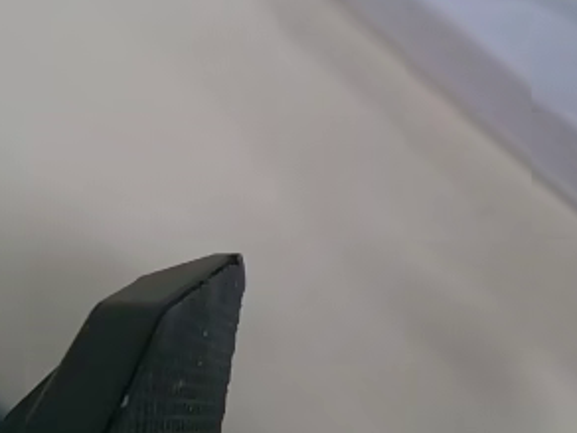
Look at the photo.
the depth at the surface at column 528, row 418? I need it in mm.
150
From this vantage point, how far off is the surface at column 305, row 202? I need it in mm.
173
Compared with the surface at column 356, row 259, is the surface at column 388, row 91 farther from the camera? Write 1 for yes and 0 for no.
1
